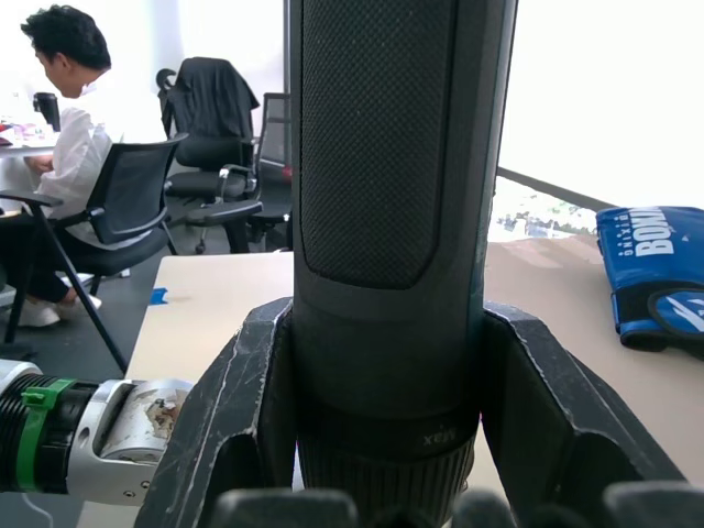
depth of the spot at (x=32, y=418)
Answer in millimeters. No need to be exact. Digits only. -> 212
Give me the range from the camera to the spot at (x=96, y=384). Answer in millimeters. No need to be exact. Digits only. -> 239
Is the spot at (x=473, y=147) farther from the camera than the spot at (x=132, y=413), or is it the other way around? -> spot at (x=132, y=413)
